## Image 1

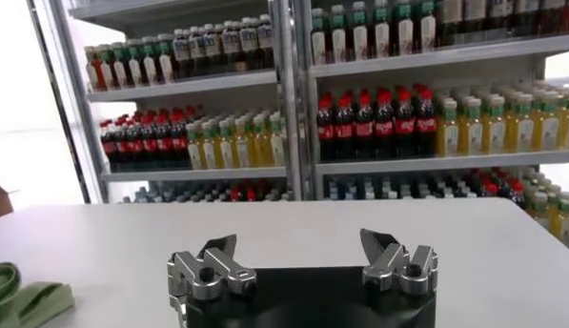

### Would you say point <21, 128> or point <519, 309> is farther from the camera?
point <21, 128>

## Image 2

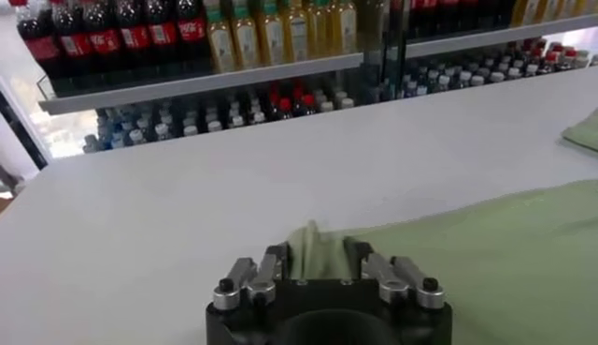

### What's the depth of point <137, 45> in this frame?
0.712 metres from the camera.

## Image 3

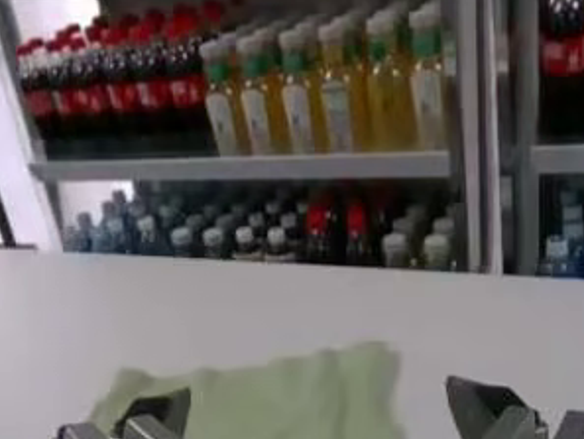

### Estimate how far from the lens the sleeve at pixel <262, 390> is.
0.362 metres.

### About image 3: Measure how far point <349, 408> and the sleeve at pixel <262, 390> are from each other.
I get 0.054 metres.

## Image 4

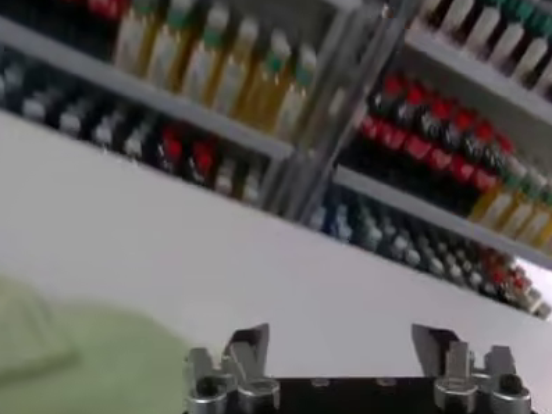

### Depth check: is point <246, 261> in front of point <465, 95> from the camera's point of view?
Yes.

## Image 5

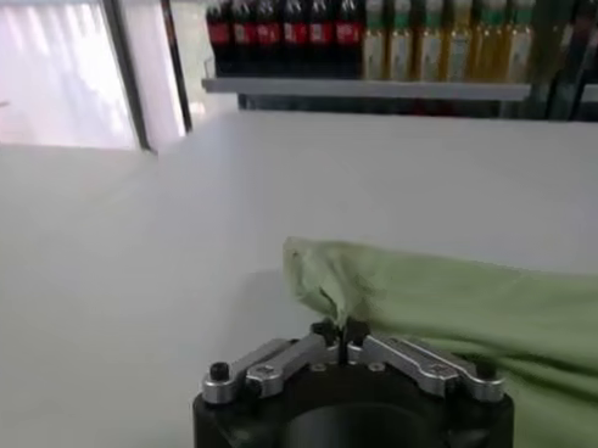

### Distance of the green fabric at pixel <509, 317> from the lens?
Approximately 0.255 metres.

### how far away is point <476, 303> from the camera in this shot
0.267 metres or so.

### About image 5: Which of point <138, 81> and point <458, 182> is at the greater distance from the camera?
Probably point <138, 81>.

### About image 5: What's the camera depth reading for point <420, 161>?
That's 0.470 metres.

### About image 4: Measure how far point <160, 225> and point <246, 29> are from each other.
It's about 0.662 metres.

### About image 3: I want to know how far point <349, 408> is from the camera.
Estimated at 0.336 metres.

